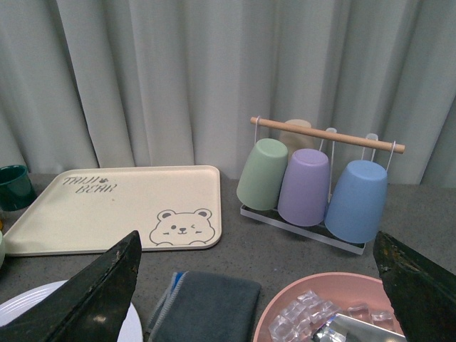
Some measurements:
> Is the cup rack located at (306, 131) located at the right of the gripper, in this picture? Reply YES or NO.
YES
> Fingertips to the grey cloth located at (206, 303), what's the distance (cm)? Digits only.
30.8
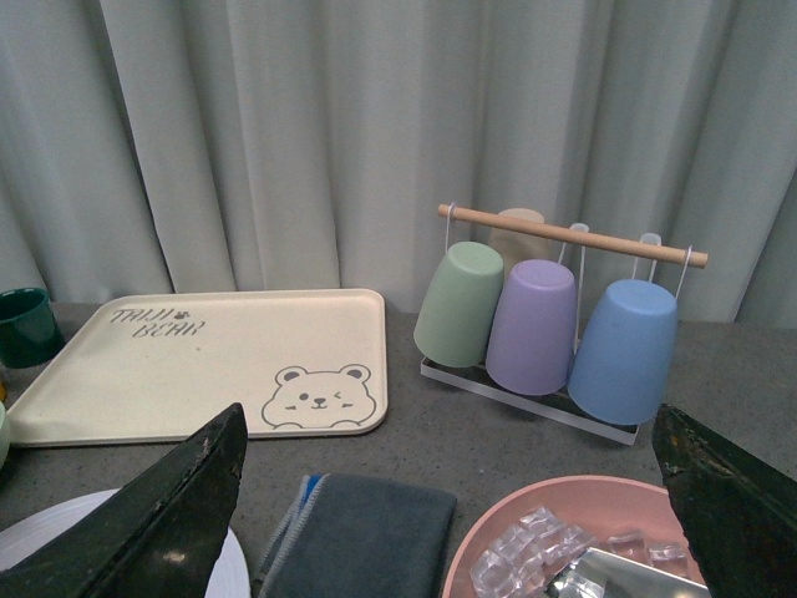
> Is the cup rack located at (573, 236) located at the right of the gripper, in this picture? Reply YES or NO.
YES
